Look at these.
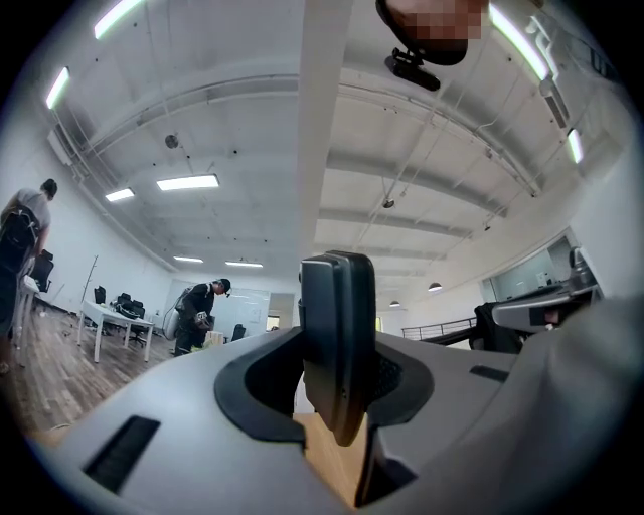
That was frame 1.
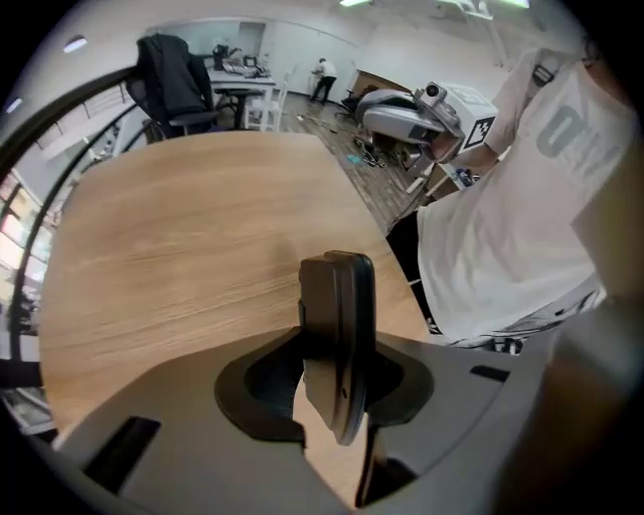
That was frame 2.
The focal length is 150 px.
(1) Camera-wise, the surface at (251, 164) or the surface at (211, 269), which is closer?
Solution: The surface at (211, 269).
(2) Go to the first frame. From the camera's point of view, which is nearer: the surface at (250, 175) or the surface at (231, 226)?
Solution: The surface at (250, 175).
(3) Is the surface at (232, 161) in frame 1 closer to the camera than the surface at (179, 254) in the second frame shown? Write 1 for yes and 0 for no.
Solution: 0
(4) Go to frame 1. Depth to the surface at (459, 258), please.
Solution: 17 ft.
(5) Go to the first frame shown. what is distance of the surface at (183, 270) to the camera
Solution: 18 ft.
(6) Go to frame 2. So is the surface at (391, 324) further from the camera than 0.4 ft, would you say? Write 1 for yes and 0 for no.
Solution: 1
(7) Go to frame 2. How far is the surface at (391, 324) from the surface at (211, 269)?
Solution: 1 ft.
